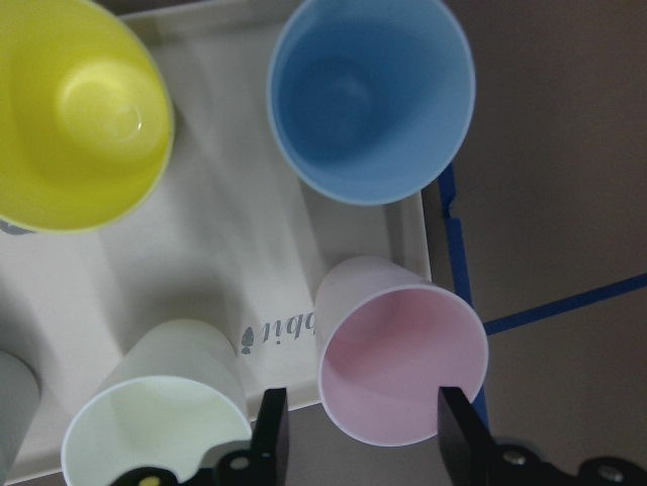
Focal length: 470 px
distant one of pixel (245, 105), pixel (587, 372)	pixel (587, 372)
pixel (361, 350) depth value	27.5cm
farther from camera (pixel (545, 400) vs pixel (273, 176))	pixel (545, 400)
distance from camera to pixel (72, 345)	25.8cm
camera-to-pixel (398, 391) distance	23.9cm
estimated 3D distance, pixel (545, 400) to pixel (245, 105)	28.0cm
